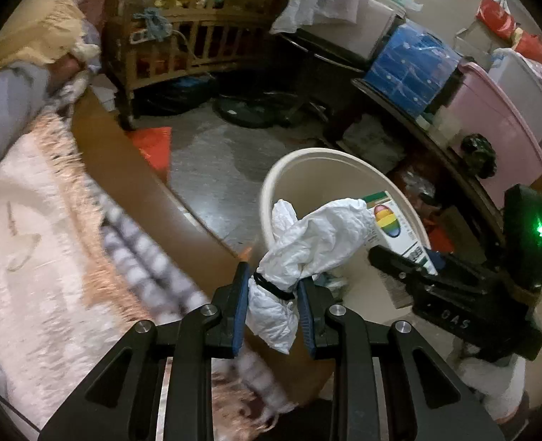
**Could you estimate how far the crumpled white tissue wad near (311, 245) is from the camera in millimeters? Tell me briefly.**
Looks like 98 mm.

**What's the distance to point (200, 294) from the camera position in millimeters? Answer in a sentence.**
It's 144 mm away.

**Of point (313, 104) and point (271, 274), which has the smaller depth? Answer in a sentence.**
Point (271, 274) is closest.

